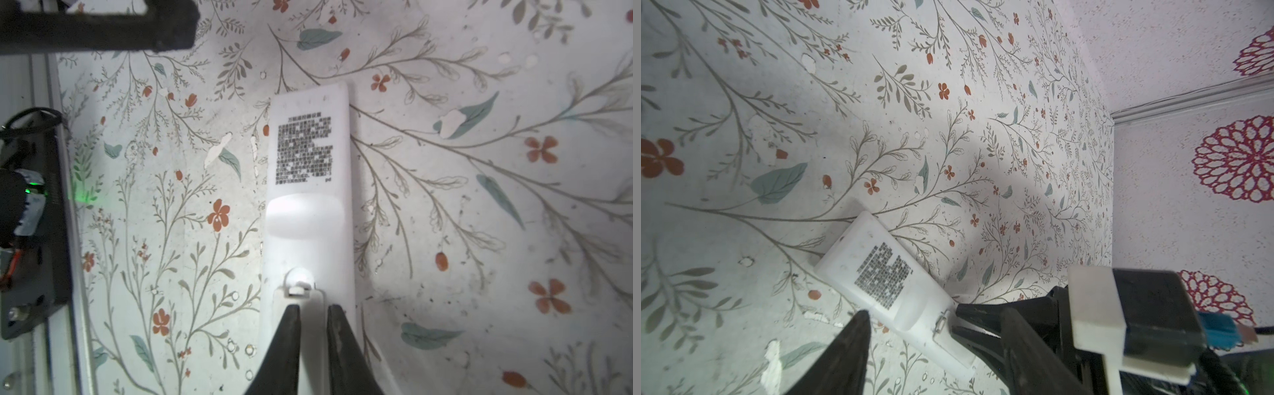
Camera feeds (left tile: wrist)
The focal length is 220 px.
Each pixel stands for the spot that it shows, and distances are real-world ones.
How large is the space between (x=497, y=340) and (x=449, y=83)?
0.122m

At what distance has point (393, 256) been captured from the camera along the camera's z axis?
11.5 centimetres

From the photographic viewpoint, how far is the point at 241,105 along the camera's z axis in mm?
166

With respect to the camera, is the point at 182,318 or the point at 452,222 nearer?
the point at 452,222

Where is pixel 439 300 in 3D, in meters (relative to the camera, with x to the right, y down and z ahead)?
(0.060, 0.049, 0.106)

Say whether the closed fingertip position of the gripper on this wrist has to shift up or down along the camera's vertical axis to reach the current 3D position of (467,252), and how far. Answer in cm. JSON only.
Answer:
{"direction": "up", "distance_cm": 2.3}

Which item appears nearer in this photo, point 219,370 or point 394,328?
point 394,328

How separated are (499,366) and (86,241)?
0.950 ft

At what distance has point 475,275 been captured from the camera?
0.103m

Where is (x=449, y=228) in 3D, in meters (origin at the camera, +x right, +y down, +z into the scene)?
(0.067, 0.017, 0.110)

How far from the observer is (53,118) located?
8.88 inches

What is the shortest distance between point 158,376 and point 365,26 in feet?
0.832

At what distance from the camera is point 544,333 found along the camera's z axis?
3.64 inches

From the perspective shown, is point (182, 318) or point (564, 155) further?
point (182, 318)

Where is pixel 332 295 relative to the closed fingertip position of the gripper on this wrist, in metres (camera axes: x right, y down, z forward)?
(0.009, -0.006, 0.006)

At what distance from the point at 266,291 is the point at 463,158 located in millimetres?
119

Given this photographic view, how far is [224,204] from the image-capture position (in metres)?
0.153

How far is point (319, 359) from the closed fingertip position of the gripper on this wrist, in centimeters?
1.8

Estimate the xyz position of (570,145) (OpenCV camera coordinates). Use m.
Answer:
(0.119, -0.020, 0.102)

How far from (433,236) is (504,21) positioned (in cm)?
11.9

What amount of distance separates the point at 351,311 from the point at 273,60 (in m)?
0.164

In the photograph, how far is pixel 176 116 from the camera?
0.184 meters

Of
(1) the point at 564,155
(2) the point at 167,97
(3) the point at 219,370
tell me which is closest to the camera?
(1) the point at 564,155

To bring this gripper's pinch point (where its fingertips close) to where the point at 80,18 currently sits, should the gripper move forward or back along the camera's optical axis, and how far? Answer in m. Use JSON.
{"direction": "back", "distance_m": 0.029}

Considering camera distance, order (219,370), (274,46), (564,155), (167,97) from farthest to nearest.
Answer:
(167,97)
(274,46)
(219,370)
(564,155)

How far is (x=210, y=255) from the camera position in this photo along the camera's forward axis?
148 millimetres

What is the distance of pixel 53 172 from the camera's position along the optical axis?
8.29 inches
